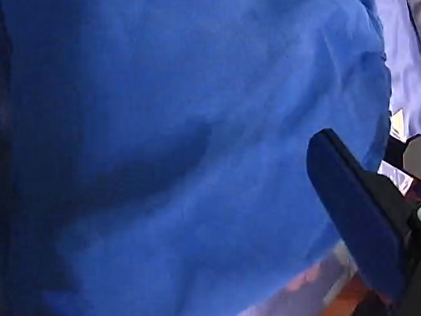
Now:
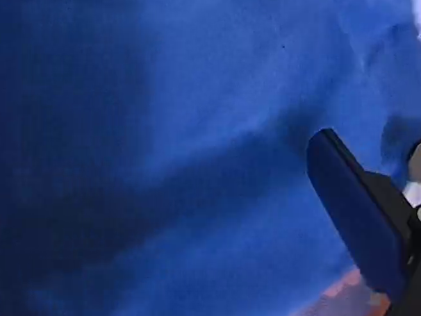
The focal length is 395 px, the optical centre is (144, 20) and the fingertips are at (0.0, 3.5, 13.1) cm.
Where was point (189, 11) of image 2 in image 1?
[220, 19]
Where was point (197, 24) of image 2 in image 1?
[226, 31]
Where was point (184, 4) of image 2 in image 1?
[217, 11]
